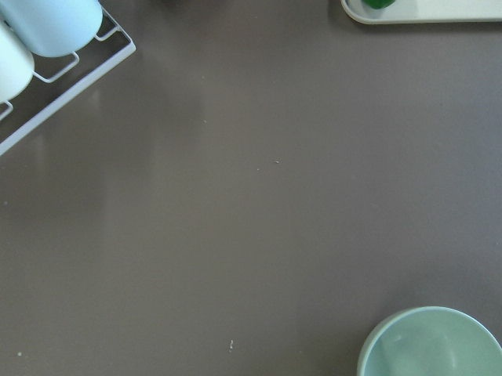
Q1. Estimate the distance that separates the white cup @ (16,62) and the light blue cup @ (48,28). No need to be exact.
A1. 40 millimeters

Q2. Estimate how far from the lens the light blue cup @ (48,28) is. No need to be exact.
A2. 302 millimeters

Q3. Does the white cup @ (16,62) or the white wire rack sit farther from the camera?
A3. the white wire rack

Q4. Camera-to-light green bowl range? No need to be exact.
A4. 368 millimeters

